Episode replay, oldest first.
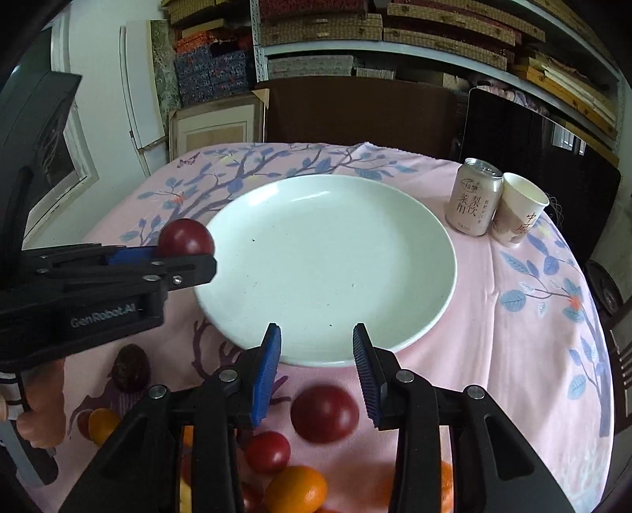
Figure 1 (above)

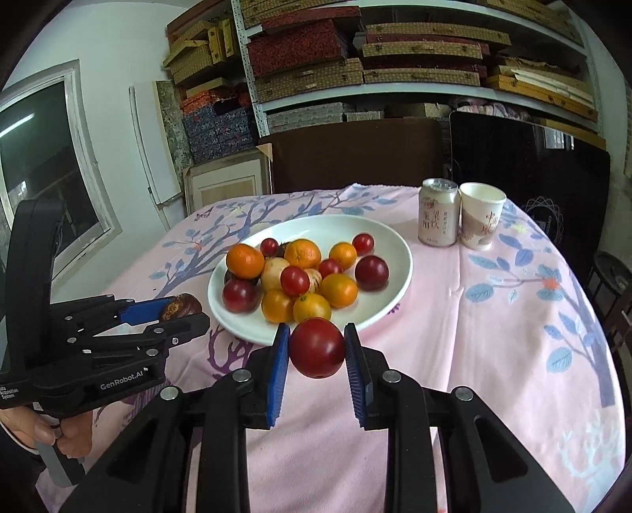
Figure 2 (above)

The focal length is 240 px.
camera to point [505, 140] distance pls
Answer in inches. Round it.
About 26 inches from the camera.

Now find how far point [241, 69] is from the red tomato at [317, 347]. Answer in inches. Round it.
That's roughly 68 inches.

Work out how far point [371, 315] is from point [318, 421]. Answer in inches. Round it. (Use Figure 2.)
About 5 inches, straight-line.

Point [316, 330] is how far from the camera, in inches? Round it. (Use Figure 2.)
Looks like 5 inches.

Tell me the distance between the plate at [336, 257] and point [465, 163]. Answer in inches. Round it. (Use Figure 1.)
Roughly 8 inches in a straight line.

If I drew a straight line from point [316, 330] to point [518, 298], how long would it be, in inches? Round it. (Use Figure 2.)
Estimated: 10 inches.

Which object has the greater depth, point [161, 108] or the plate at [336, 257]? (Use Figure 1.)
Point [161, 108], it's more distant.

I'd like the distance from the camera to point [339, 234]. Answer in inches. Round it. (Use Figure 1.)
I'd estimate 11 inches.

